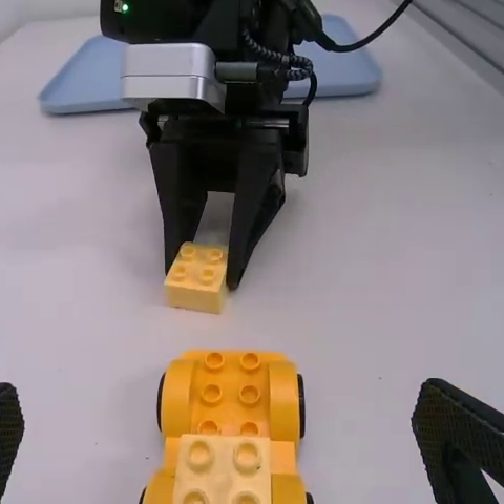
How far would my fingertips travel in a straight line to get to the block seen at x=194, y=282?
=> 13.4 centimeters
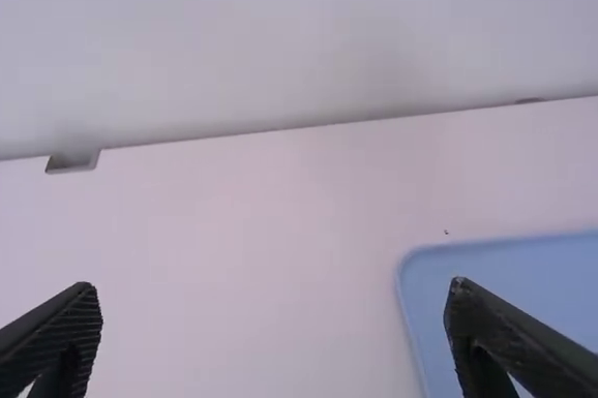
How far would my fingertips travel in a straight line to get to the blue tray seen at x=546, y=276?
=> 36.1 centimeters
